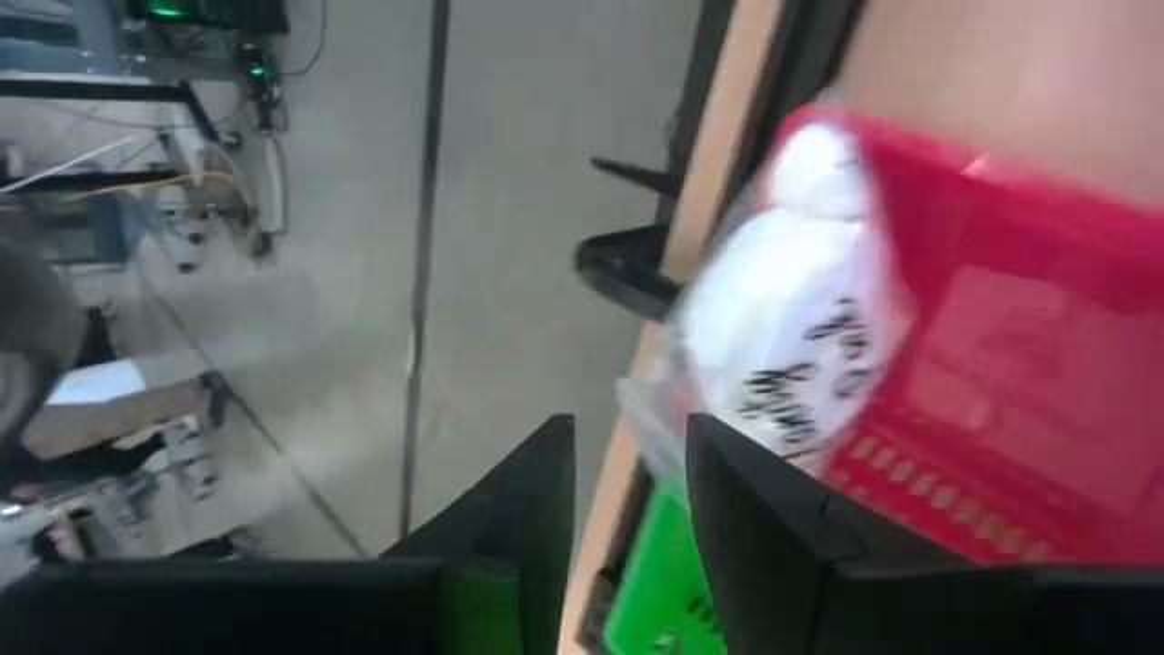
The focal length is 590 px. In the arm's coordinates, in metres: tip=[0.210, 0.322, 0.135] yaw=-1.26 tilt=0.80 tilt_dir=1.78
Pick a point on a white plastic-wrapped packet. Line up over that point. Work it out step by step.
White plastic-wrapped packet: at (790, 317)
Where the gripper would land: (759, 379)
Offset right in the picture ≈ 0.002 m
Offset up in the picture ≈ 0.014 m
Picture right, in the arm's axes = (cos(yaw), sin(yaw)) = (cos(-1.26), sin(-1.26)) = (0.306, -0.952)
Picture up, in the arm's axes = (-sin(yaw), cos(yaw)) = (0.952, 0.306)
Move = offset right × picture right + offset up × picture up = 0.002 × (0.306, -0.952) + 0.014 × (0.952, 0.306) = (0.014, 0.002) m
Target = tip + move = (0.210, 0.322) + (0.014, 0.002) = (0.224, 0.324) m
Distance to move = √(0.014² + 0.002²) = 0.014 m
Already lined up (within 0.02 m)? 0.014 < 0.02, so yes
